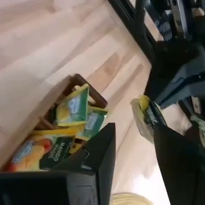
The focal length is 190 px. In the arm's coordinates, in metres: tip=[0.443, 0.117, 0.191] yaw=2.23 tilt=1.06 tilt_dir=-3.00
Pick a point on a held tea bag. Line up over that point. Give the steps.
Held tea bag: pixel (145, 116)
Going straight down, the gripper lands at: (47, 163)
Error right in the image ≈ 0.044 m
Error up in the image ≈ 0.033 m
Image right, in the arm's axes = (cos(yaw), sin(yaw)) = (cos(2.23), sin(2.23)) = (-0.612, 0.790)
Image up, in the arm's axes = (-sin(yaw), cos(yaw)) = (-0.790, -0.612)
Move = error right · image right + error up · image up = 0.044 · (-0.612, 0.790) + 0.033 · (-0.790, -0.612) = (-0.053, 0.015) m
New position = tip + move = (0.443, 0.117) + (-0.053, 0.015) = (0.390, 0.132) m
Distance to move = √((-0.053)² + 0.015²) = 0.055 m
Lined up already (within 0.02 m)? 0.055 ≥ 0.02, so no
